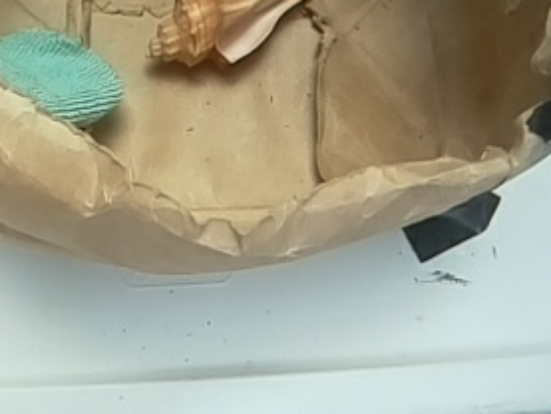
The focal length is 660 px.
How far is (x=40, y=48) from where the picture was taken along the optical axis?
0.26 meters

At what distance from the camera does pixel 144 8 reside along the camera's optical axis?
0.29 meters

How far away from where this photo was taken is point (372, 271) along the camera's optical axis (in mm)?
301

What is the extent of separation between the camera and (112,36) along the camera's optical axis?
0.29 meters

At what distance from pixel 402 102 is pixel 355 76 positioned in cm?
2.4

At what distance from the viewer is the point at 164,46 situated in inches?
10.97

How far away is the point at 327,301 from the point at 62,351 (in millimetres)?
116

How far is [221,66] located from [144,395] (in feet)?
0.48

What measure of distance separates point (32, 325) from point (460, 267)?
0.19 m

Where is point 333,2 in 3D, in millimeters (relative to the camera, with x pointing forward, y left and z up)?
(313, -25, 90)

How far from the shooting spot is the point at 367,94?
0.31 m

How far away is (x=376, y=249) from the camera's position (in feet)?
0.99

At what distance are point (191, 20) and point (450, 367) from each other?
0.598 feet

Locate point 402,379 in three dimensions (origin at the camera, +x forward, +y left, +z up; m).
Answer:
(0.295, -0.055, -0.073)

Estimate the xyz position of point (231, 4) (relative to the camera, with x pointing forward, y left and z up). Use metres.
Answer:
(0.283, 0.018, 0.084)

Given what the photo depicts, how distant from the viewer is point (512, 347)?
1.016 ft

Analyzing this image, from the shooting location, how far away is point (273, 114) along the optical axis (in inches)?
11.85

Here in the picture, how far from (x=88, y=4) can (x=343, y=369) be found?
7.63 inches
